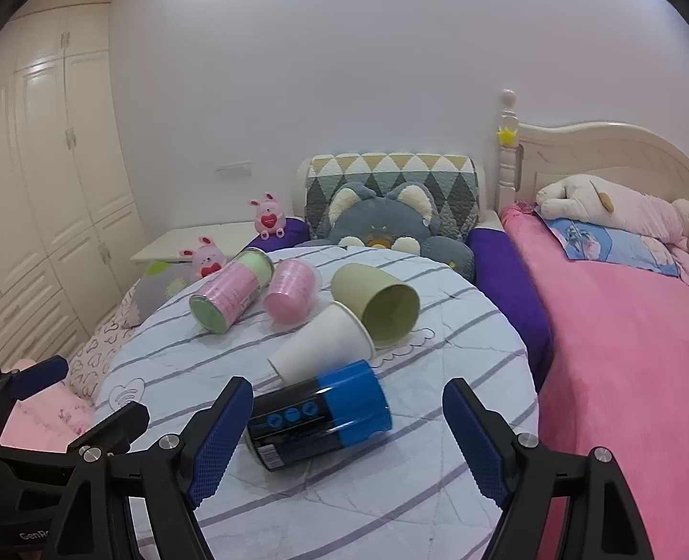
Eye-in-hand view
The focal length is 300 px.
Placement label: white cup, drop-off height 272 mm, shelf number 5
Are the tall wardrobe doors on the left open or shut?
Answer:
Shut
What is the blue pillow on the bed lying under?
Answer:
The blue pillow is under a plush toy.
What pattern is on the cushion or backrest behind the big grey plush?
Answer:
Triangles
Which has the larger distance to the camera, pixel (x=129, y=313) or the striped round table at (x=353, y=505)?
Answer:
pixel (x=129, y=313)
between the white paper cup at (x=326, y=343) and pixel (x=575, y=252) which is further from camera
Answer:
pixel (x=575, y=252)
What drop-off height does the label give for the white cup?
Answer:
272 mm
